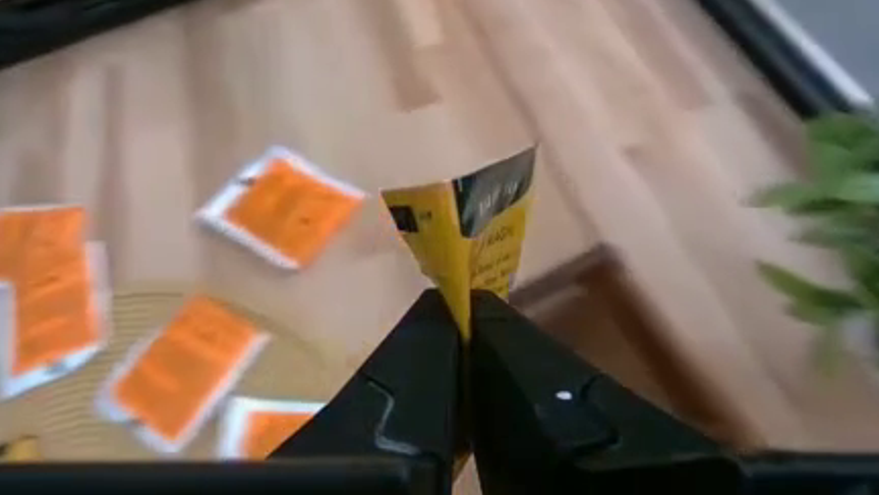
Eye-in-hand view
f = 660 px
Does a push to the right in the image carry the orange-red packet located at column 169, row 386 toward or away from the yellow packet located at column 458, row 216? toward
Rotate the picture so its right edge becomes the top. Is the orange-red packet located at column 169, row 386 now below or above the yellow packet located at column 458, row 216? below
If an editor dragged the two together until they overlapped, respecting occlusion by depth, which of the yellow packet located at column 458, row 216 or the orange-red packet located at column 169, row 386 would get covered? the orange-red packet
